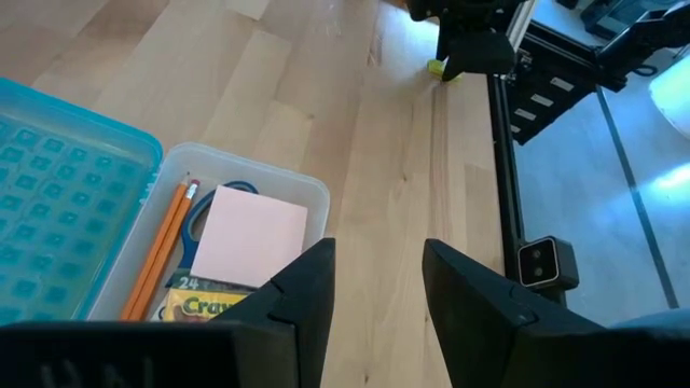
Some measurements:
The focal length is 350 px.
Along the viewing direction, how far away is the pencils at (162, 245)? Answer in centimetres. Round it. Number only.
26
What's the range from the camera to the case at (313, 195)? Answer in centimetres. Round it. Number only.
31
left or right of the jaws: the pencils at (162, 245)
left
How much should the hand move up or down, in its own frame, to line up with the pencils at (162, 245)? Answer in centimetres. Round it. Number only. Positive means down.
7
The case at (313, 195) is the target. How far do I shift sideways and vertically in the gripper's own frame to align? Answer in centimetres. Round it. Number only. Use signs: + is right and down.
[-4, 5]
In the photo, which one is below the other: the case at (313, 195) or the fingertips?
the fingertips
